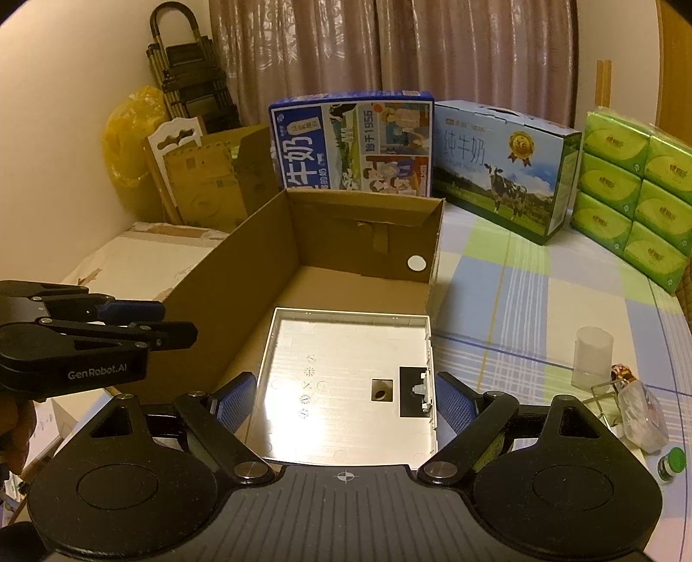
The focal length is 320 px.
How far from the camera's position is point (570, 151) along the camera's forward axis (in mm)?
389

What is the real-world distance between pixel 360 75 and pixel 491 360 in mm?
1493

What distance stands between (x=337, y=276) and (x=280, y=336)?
311mm

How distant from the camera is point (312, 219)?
430 millimetres

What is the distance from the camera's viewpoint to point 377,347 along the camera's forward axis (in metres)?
0.158

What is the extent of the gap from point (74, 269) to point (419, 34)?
1926 millimetres

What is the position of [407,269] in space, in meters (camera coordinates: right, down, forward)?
(0.085, -0.039, 0.432)

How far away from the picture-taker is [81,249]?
1.185 m

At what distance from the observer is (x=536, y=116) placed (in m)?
1.079

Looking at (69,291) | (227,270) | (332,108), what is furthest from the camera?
(332,108)

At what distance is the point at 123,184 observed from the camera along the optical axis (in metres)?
1.209

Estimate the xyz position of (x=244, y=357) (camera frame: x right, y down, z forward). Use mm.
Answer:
(-118, 70, 367)

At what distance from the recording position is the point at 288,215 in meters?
0.433

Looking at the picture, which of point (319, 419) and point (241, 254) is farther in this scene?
point (241, 254)

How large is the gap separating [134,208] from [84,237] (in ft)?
1.041

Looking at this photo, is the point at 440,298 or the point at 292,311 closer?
the point at 292,311

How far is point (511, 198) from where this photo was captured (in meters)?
0.491
